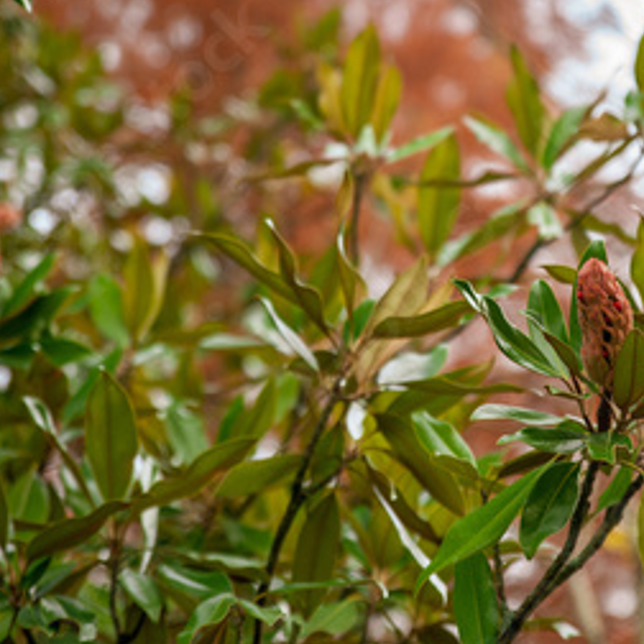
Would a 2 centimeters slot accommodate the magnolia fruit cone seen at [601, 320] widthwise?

No

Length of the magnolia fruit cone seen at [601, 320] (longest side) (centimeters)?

~8.6 centimeters

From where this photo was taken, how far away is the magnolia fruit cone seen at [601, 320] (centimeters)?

~71.5 centimeters

